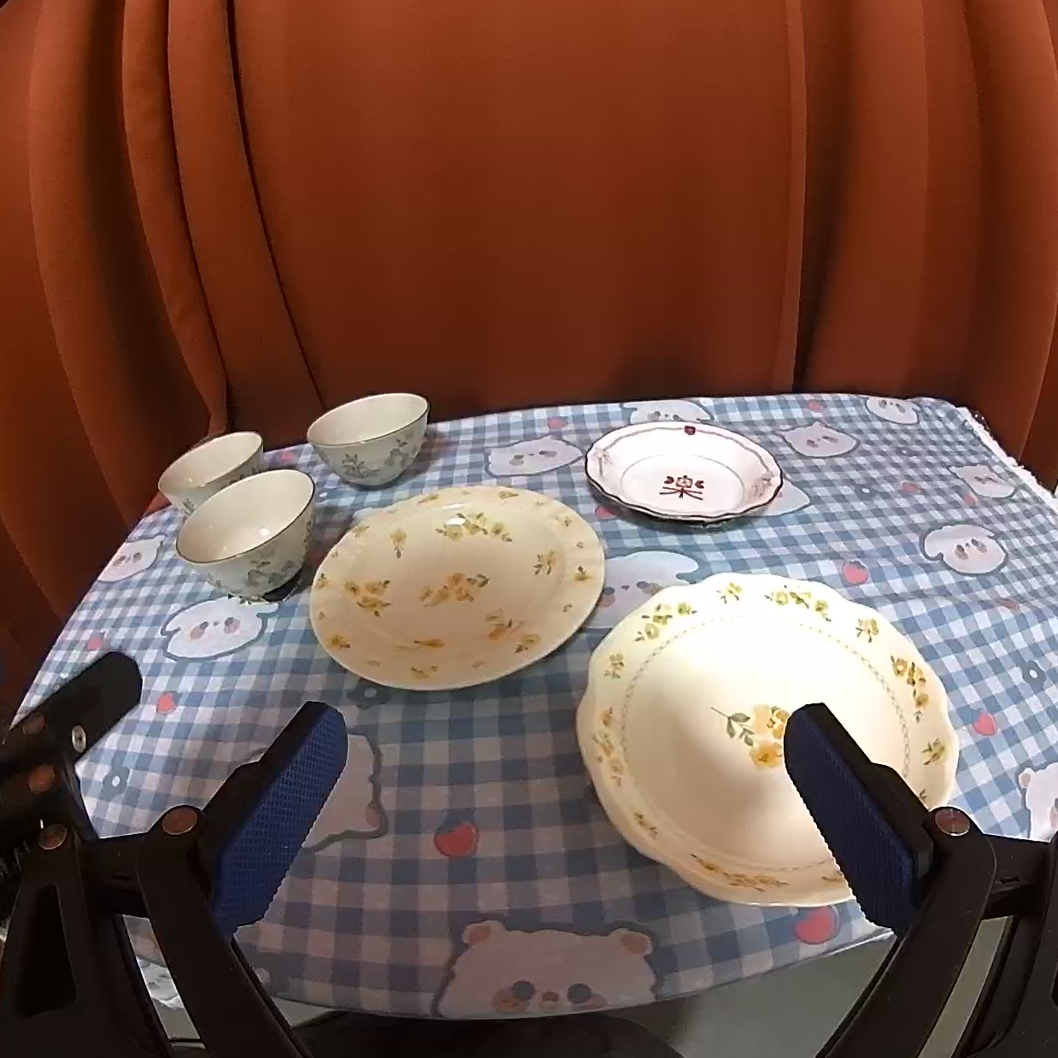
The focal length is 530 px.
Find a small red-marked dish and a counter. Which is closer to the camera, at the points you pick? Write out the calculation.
Small red-marked dish: at (684, 472), depth ≈ 50.0 cm
Counter: at (996, 570), depth ≈ 37.4 cm
Comparison: 37.4 < 50.0
Closer to the camera: counter
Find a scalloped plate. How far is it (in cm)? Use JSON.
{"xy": [766, 725], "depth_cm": 27.8}
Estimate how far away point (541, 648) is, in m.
0.30
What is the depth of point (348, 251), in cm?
47.1
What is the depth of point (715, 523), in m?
0.43
